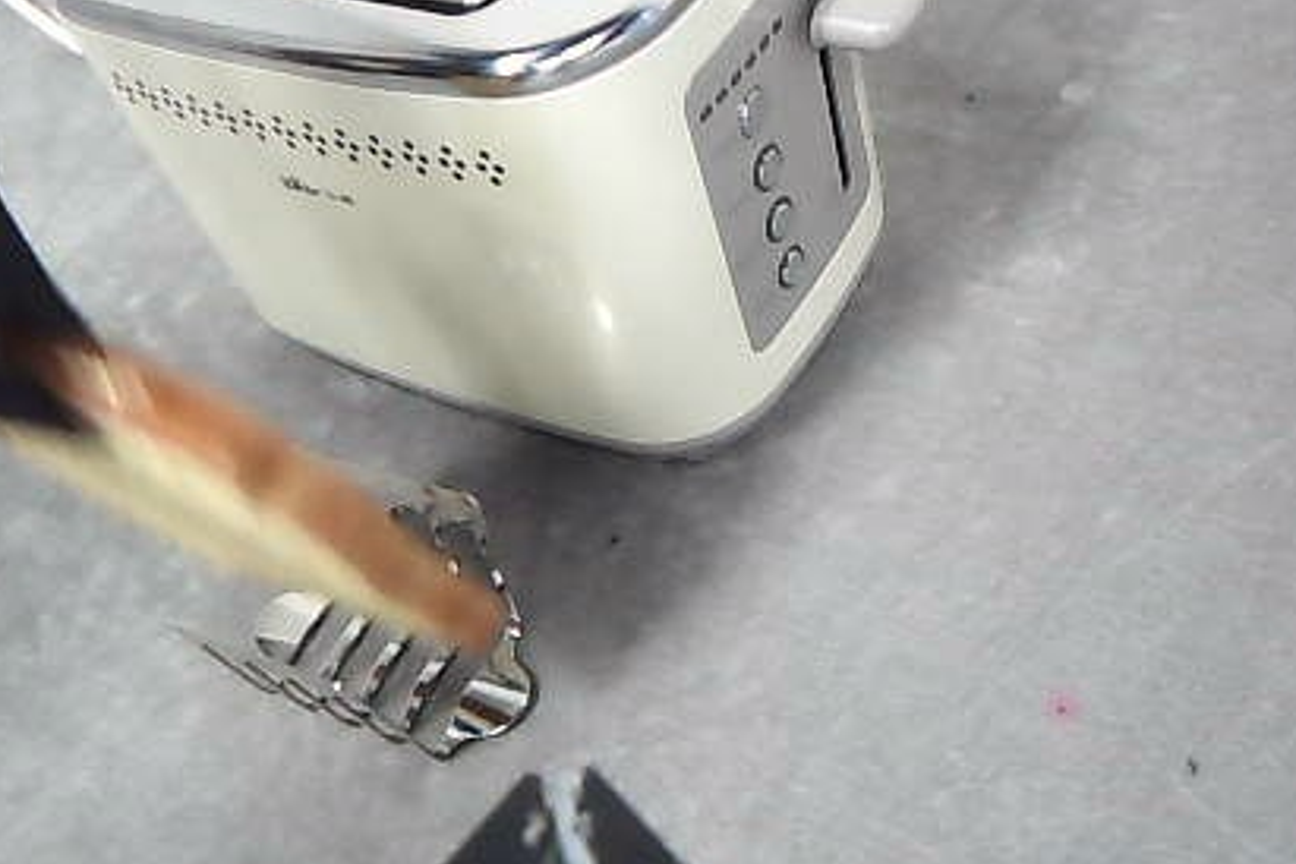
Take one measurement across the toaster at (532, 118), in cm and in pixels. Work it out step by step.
Actual span ≈ 24.7 cm
Edges: (130, 118), (868, 118)
Apparent span = 868 − 130 = 738 px
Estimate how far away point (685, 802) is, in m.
0.43
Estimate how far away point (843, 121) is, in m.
0.45
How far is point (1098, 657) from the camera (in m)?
0.41
